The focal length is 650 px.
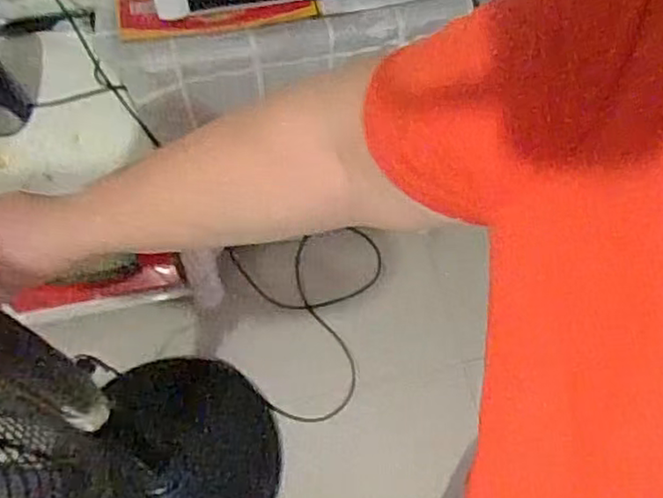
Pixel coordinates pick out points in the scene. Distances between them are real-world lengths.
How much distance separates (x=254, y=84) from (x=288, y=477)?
79.2 centimetres

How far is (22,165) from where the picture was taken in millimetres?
1068

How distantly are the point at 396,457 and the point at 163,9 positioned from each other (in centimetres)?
99.3

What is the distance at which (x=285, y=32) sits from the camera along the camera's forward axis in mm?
1041

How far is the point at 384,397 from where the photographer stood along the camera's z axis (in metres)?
1.44

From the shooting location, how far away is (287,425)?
4.538 ft

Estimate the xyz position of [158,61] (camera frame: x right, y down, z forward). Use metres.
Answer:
(-0.265, -0.292, 0.993)

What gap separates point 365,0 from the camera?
1.05 metres

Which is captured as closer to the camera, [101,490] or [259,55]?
[259,55]

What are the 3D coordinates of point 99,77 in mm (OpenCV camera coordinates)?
(-393, -297, 1109)

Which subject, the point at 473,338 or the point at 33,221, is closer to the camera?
the point at 33,221

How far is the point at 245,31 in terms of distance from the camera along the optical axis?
103.3cm

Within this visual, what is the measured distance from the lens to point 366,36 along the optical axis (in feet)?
3.38

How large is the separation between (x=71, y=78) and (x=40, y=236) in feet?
3.00

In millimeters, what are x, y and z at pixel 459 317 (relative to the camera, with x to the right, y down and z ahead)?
(295, 151, 1477)

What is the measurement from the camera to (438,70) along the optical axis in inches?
10.48

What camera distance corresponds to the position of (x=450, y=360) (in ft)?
4.82

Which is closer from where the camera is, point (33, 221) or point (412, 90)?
point (412, 90)

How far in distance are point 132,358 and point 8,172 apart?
0.55 meters

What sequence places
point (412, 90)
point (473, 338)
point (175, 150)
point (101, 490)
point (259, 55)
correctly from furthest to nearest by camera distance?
point (473, 338)
point (101, 490)
point (259, 55)
point (175, 150)
point (412, 90)

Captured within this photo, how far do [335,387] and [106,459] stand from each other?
0.46m

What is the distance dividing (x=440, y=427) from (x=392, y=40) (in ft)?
2.73

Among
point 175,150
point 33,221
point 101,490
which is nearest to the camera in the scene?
point 175,150
